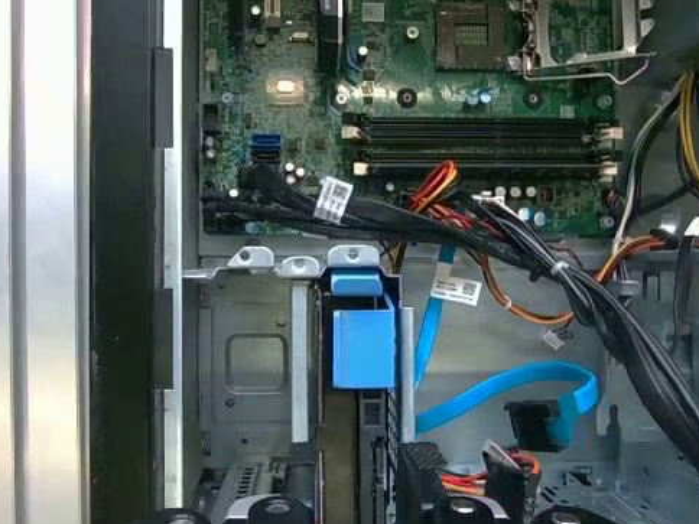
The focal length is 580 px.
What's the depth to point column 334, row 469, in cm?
I'd say 19.8cm.
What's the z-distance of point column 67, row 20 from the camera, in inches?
Its depth is about 13.3in.
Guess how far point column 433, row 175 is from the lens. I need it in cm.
Depth: 28.3cm.
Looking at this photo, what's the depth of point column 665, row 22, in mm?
I'd estimate 308mm.
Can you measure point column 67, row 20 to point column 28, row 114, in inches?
Looks like 2.5in.
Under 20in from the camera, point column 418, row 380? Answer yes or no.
yes
